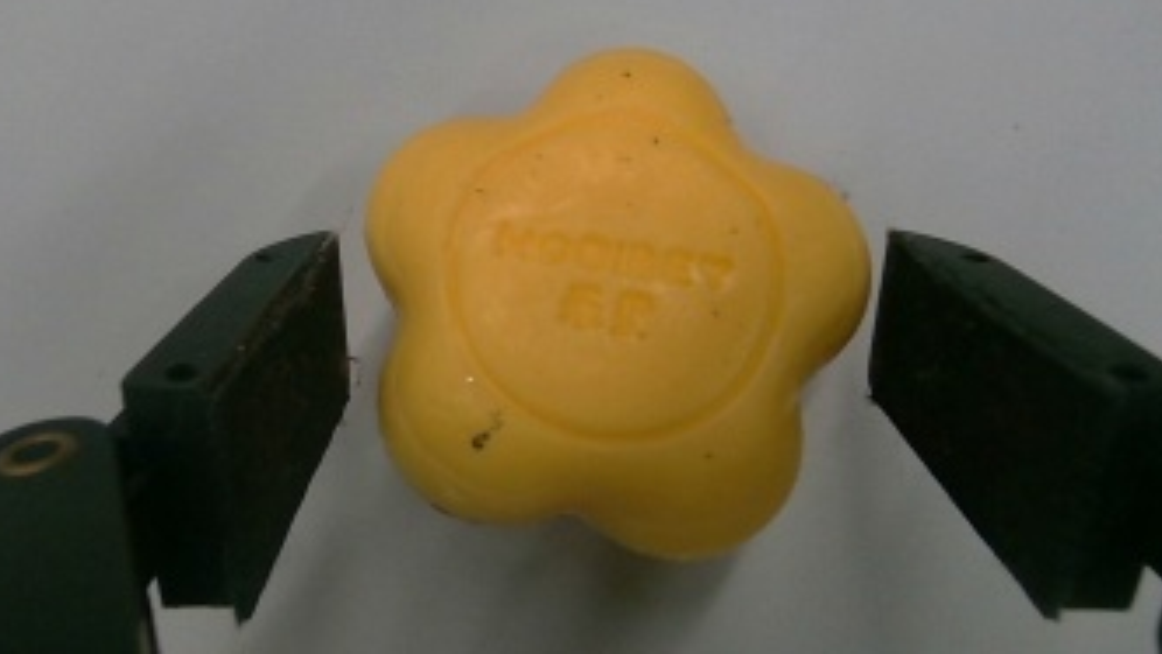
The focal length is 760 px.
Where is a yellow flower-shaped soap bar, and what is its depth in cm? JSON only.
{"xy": [624, 267], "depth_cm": 8.8}
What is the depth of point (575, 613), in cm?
10.9
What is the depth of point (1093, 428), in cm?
6.4
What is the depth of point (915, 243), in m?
0.088
